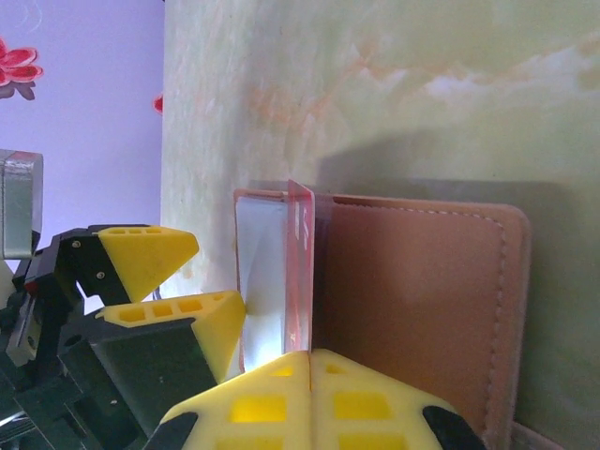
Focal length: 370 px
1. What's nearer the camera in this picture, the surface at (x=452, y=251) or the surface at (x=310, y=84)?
surface at (x=452, y=251)
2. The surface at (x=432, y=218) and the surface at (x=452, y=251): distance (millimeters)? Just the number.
9
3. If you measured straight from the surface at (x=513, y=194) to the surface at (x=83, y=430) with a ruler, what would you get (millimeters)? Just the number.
174
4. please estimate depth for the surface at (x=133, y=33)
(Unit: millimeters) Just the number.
569
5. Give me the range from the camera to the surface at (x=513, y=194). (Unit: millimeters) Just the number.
71
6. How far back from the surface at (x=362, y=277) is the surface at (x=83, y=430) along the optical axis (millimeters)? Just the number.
40
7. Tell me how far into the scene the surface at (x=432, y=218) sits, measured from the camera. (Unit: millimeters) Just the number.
82
